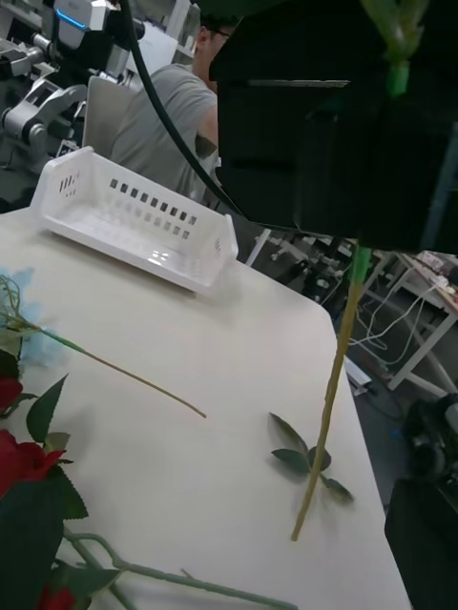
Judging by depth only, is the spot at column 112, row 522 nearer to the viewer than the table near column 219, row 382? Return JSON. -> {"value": true}
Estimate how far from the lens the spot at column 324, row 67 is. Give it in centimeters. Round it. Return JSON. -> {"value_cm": 10}
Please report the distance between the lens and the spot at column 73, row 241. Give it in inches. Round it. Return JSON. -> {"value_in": 27}
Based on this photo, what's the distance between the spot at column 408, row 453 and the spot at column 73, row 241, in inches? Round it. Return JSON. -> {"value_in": 84}
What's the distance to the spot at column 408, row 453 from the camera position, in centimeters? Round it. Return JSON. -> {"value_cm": 209}
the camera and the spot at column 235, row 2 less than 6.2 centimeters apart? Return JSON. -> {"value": false}
